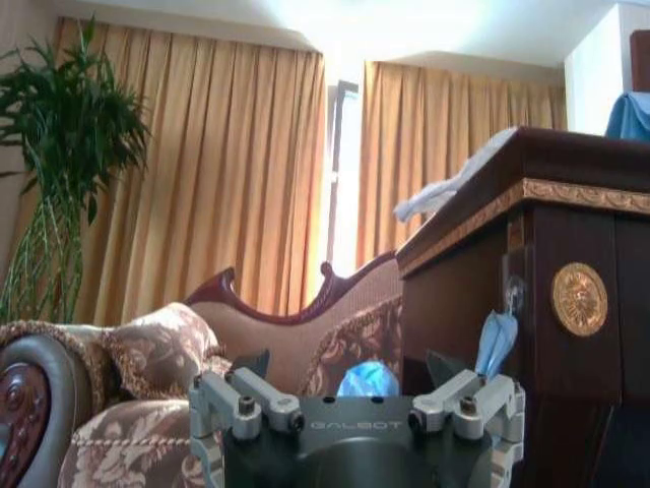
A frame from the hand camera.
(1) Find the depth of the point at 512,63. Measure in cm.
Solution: 272 centimeters
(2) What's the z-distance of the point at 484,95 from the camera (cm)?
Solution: 284 centimeters
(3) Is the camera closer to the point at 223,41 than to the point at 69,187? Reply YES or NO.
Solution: NO
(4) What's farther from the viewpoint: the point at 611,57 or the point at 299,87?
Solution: The point at 299,87
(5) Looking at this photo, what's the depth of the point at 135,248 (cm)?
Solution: 246 centimeters
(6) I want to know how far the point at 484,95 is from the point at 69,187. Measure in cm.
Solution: 310 centimeters
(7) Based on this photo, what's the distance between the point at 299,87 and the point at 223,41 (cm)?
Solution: 71 centimeters
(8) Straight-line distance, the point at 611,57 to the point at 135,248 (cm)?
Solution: 333 centimeters
